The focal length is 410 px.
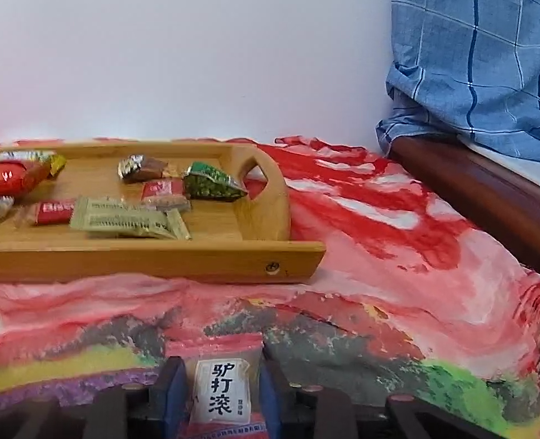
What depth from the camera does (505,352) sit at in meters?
0.219

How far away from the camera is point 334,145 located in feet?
2.356

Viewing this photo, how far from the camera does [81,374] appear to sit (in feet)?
0.552

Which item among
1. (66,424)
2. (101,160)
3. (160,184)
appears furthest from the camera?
(101,160)

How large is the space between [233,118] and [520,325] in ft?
1.863

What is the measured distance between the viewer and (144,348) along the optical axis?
188 millimetres

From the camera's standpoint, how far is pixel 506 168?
1.905 ft

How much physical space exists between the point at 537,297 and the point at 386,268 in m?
0.142

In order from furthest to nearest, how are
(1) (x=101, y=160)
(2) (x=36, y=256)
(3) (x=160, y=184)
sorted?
1. (1) (x=101, y=160)
2. (3) (x=160, y=184)
3. (2) (x=36, y=256)

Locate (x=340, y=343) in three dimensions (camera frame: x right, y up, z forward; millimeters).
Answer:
(39, -65, 211)

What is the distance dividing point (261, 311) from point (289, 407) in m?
0.128

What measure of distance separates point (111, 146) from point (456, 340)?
0.388 meters

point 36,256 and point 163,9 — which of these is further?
point 163,9

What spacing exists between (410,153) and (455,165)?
3.50 inches

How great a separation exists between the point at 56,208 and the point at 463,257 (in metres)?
0.341

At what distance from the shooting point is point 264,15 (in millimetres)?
639

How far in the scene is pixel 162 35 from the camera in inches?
24.56

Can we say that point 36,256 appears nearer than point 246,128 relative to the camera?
Yes

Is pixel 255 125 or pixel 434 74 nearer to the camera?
pixel 434 74

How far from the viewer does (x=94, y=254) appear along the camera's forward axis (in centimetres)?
21.7

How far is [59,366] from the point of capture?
170mm

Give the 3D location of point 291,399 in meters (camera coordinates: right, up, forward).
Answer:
(0.006, -0.046, 0.100)

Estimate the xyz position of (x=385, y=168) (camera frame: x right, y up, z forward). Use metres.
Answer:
(0.176, 0.079, 0.610)
